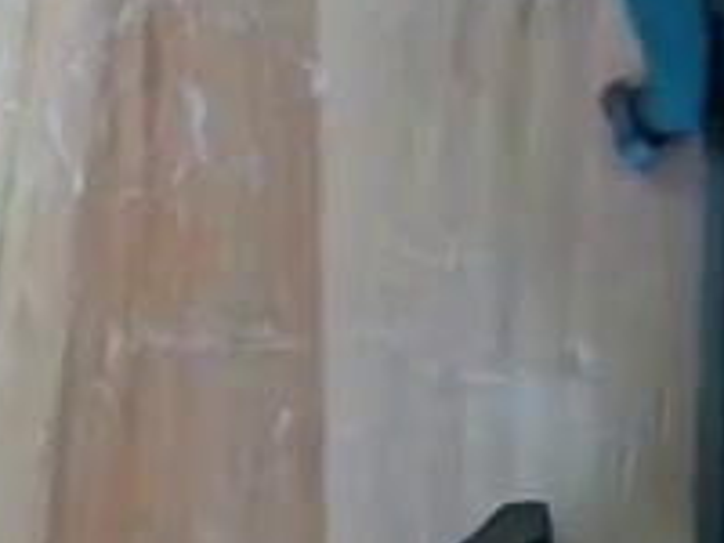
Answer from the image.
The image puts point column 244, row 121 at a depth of 0.139 metres.
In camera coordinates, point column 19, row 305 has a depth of 0.132 metres.
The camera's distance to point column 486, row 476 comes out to 0.110 metres.
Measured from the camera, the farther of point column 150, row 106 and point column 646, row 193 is point column 150, row 106.
